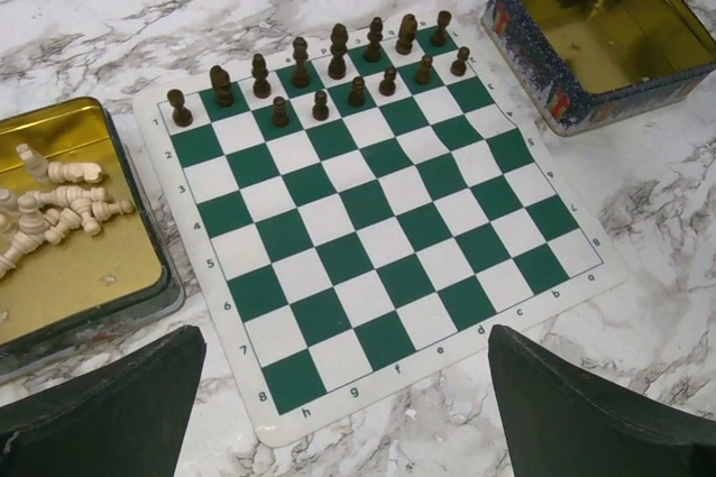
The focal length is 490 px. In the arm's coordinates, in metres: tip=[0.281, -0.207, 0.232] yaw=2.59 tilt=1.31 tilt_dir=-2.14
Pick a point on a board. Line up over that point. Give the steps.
Board: pixel (388, 230)
Spot straight below the gripper: (329, 431)
Gap right in the picture ≈ 0.045 m
Gap up in the picture ≈ 0.160 m
Picture right, in the arm's axes = (cos(yaw), sin(yaw)) = (cos(2.59), sin(2.59)) = (-0.852, 0.524)
Picture up, in the arm's axes = (-sin(yaw), cos(yaw)) = (-0.524, -0.852)
Move = gap right · picture right + gap up · picture up = 0.045 · (-0.852, 0.524) + 0.160 · (-0.524, -0.852) = (-0.122, -0.113) m
Goal = tip + move = (0.281, -0.207) + (-0.122, -0.113) = (0.159, -0.320) m
Distance to move = √((-0.122)² + (-0.113)²) = 0.166 m
Lined up already (within 0.02 m)? 0.166 ≥ 0.02, so no
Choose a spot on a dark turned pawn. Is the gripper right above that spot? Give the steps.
Dark turned pawn: pixel (259, 67)
Spot straight below the gripper: (329, 431)
Gap right in the picture ≈ -0.070 m
Gap up in the picture ≈ 0.293 m
Picture right, in the arm's axes = (cos(yaw), sin(yaw)) = (cos(2.59), sin(2.59)) = (-0.852, 0.524)
Picture up, in the arm's axes = (-sin(yaw), cos(yaw)) = (-0.524, -0.852)
Move = gap right · picture right + gap up · picture up = -0.070 · (-0.852, 0.524) + 0.293 · (-0.524, -0.852) = (-0.094, -0.286) m
Goal = tip + move = (0.281, -0.207) + (-0.094, -0.286) = (0.187, -0.493) m
Distance to move = √((-0.094)² + (-0.286)²) = 0.301 m
Lined up (within 0.02 m)? 0.301 ≥ 0.02, so no
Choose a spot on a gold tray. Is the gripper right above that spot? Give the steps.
Gold tray: pixel (84, 274)
Spot straight below the gripper: (329, 431)
Gap right in the picture ≈ -0.189 m
Gap up in the picture ≈ 0.110 m
Picture right, in the arm's axes = (cos(yaw), sin(yaw)) = (cos(2.59), sin(2.59)) = (-0.852, 0.524)
Picture up, in the arm's axes = (-sin(yaw), cos(yaw)) = (-0.524, -0.852)
Move = gap right · picture right + gap up · picture up = -0.189 · (-0.852, 0.524) + 0.110 · (-0.524, -0.852) = (0.103, -0.193) m
Goal = tip + move = (0.281, -0.207) + (0.103, -0.193) = (0.384, -0.400) m
Distance to move = √(0.103² + (-0.193)²) = 0.219 m
Lined up (within 0.02 m)? 0.219 ≥ 0.02, so no
